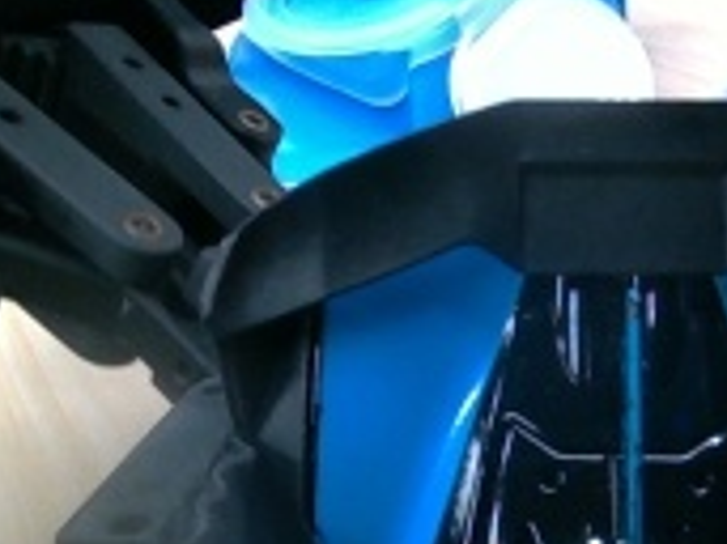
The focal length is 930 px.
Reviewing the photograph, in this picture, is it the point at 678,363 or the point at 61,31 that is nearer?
the point at 678,363

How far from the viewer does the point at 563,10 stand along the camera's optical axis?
325 millimetres

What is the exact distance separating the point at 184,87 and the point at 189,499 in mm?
100

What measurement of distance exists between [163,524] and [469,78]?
0.844 ft

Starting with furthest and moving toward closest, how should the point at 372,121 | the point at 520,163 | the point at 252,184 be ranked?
the point at 372,121
the point at 252,184
the point at 520,163

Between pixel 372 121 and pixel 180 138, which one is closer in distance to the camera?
pixel 180 138

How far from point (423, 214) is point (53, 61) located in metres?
0.100

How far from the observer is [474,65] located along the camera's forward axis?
30.7 cm

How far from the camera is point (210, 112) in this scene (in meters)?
0.156

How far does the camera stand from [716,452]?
0.069m

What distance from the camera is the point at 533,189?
0.070 m

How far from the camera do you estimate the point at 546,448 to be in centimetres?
7.2

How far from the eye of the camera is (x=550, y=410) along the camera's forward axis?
72 millimetres

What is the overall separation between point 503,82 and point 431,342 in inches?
9.68

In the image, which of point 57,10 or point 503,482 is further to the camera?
point 57,10

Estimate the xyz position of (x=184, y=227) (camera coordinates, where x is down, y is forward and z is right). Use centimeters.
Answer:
(-0.6, 15.0, -2.6)

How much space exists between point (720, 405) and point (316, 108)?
0.257 meters

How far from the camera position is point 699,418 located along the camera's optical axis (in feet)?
0.227

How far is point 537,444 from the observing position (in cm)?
7.2

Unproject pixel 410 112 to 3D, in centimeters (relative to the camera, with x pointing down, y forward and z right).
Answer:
(-5.0, 29.9, 1.6)

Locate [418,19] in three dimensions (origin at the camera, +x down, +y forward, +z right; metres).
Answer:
(-0.082, 0.312, 0.020)

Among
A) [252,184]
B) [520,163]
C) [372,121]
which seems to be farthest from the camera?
[372,121]

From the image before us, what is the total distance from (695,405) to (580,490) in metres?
0.011
